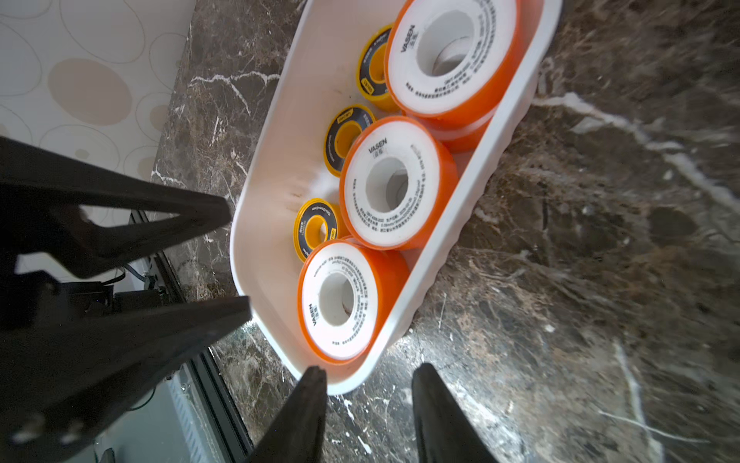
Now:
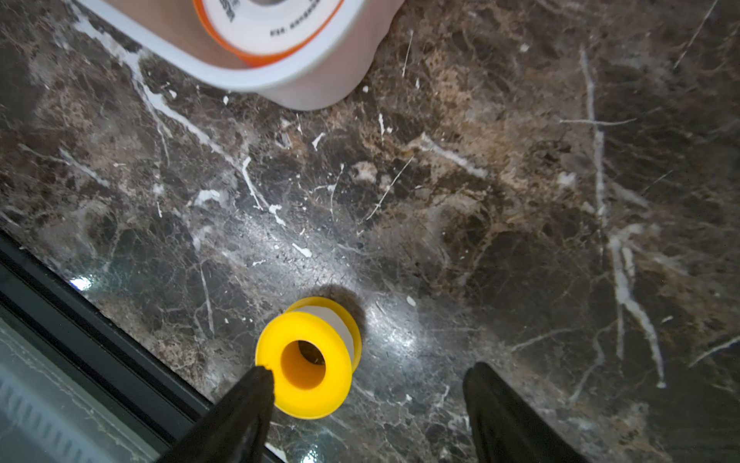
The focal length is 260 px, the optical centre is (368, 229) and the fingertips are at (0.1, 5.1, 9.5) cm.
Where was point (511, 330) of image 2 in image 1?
out of view
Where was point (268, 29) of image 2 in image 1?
[331, 340]
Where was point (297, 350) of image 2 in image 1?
out of view
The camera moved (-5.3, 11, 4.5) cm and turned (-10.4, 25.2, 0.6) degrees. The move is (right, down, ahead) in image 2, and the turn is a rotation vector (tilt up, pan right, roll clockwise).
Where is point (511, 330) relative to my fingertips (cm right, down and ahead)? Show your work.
Match in image 1: out of view, so can't triangulate
Depth by eye ≈ 15.0 cm
Right of the camera ≈ 8.3 cm
Down from the camera ≈ 5.4 cm
Offset = (right, down, depth) - fingertips = (8.3, 5.4, 15.0) - (0.1, 5.1, 9.5) = (8.2, 0.3, 5.5) cm
If I closed now, would that point be between the fingertips? no
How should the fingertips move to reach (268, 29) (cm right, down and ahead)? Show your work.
Match in image 1: (331, 340)
Lens distortion: small, but non-square pixels can throw off triangulation
Depth by eye ≈ 10.2 cm
Right of the camera ≈ -3.9 cm
Down from the camera ≈ -7.3 cm
Offset = (right, down, depth) - fingertips = (-3.9, -7.3, 10.2) - (0.1, 5.1, 9.5) = (-4.0, -12.4, 0.7) cm
If I closed now, would that point be between the fingertips? no
